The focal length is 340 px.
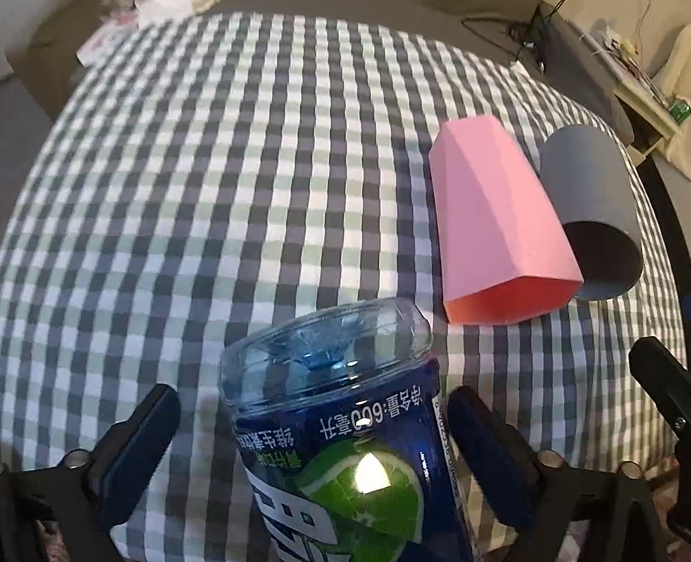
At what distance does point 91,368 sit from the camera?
0.382 ft

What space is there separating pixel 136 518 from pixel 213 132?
8.04 inches

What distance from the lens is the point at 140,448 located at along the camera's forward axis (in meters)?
0.072

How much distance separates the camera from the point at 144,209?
14.7 centimetres

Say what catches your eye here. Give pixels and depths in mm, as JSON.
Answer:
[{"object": "pink faceted cup", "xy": [497, 222], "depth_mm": 119}, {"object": "checked cloth", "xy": [227, 180], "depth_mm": 162}, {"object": "blue bottle", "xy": [352, 460], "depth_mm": 70}, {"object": "grey round cup", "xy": [590, 215], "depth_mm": 131}]

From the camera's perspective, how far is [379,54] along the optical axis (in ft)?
0.750

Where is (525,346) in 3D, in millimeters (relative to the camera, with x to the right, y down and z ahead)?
(100, 35, 165)

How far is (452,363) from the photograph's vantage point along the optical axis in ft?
0.503

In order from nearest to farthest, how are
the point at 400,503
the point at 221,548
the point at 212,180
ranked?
1. the point at 400,503
2. the point at 221,548
3. the point at 212,180

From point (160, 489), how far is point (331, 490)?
9.3cm

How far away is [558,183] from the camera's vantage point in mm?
157

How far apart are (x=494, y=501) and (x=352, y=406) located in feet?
0.171

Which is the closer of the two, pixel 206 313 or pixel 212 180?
pixel 206 313

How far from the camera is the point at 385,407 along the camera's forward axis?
0.076 m

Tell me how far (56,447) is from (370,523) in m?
0.145

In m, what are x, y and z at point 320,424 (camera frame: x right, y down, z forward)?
(-0.005, 0.032, 0.072)

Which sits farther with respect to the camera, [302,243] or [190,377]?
[302,243]

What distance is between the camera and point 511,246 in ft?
0.369
